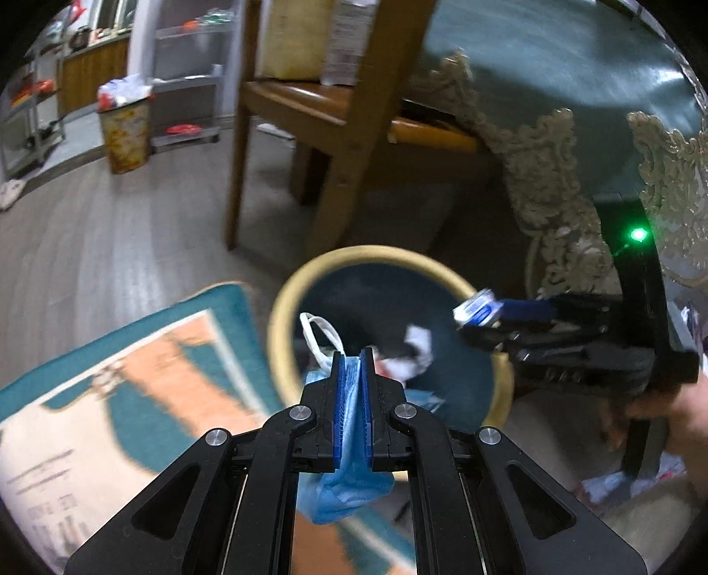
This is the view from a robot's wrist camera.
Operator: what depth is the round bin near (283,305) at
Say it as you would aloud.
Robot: twenty-four centimetres
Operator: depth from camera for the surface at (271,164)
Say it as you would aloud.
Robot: ninety-four centimetres
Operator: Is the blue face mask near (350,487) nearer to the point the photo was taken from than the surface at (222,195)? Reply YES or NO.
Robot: YES
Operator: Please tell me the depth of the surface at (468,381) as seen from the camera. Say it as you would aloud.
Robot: thirty-one centimetres
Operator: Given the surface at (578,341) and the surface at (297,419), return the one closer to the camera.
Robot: the surface at (297,419)
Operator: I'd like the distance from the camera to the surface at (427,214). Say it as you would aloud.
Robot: ninety-eight centimetres
